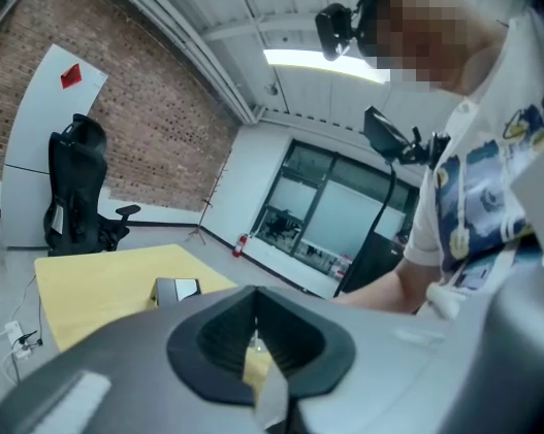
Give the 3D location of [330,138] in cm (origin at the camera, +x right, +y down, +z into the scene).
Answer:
(101.1, -130.3, 241.6)

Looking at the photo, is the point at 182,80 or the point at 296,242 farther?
the point at 296,242

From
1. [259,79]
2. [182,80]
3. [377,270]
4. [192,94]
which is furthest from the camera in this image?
[259,79]

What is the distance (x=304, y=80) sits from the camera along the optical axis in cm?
165.1

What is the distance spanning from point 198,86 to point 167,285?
2.566 meters

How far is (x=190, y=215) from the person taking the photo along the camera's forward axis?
268.8 centimetres

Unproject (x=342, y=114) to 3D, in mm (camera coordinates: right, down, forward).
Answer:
(1092, -1516, 2031)

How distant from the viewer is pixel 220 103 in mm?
2171

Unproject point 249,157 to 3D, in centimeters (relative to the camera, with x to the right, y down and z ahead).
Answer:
(-41.9, -114.9, 283.9)

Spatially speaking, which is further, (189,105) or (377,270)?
(189,105)

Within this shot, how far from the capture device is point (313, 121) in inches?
96.96

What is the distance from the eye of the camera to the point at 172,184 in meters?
2.065

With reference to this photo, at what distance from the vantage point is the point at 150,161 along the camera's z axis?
5.207 ft

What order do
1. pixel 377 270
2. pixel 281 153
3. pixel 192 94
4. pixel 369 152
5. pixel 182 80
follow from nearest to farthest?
1. pixel 377 270
2. pixel 182 80
3. pixel 192 94
4. pixel 369 152
5. pixel 281 153

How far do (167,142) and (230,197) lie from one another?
1.468 meters

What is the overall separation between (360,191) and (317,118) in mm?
1479

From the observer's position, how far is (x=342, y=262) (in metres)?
2.545

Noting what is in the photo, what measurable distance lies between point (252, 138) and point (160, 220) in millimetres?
2252

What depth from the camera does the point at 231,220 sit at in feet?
9.333

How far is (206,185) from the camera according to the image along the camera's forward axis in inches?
108.44

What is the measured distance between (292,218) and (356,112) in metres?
1.972

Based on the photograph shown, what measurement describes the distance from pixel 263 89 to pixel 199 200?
2.281m

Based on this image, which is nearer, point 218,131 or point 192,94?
point 192,94
